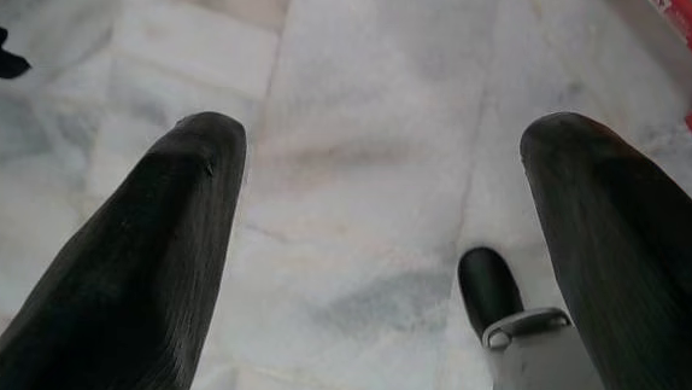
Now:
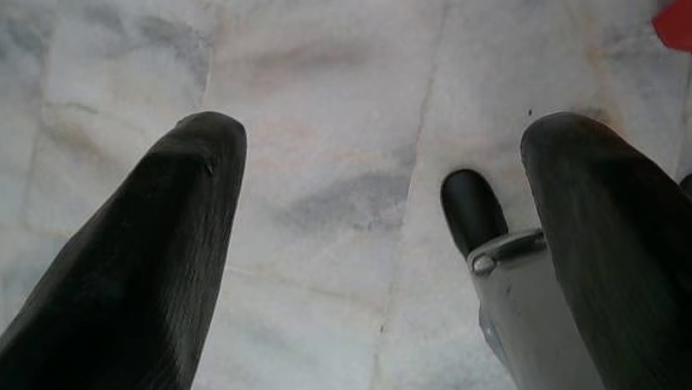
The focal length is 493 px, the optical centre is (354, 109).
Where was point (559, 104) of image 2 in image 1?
hidden
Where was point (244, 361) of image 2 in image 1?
out of view
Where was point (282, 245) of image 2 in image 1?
[321, 347]
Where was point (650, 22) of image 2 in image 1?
[683, 120]
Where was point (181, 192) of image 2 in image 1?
on the gripper
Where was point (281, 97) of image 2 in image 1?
[321, 193]
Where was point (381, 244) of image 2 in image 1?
[424, 347]
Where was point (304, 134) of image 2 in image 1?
[344, 231]
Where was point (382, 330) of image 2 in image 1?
out of view
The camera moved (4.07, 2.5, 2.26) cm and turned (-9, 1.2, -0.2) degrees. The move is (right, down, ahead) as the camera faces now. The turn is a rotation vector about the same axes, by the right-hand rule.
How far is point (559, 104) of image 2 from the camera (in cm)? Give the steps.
Match in image 1: hidden, so can't triangulate
Depth ~ 64.3 cm
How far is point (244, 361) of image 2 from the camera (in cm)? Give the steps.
Match in image 1: out of view, so can't triangulate
Depth ~ 69.9 cm
